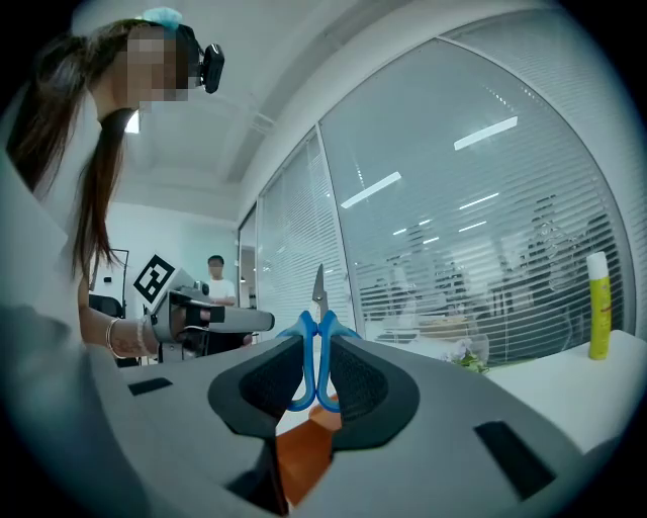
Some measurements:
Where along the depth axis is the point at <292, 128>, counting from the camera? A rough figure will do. 1.2 m
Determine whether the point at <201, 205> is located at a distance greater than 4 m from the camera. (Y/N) N
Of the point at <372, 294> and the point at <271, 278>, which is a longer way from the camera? The point at <271, 278>
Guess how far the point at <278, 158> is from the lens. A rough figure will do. 1.3 m
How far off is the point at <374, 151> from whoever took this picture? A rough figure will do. 0.6 m
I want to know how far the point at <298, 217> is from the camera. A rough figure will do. 1.0 m
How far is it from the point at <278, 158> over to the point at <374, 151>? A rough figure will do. 1.1 m
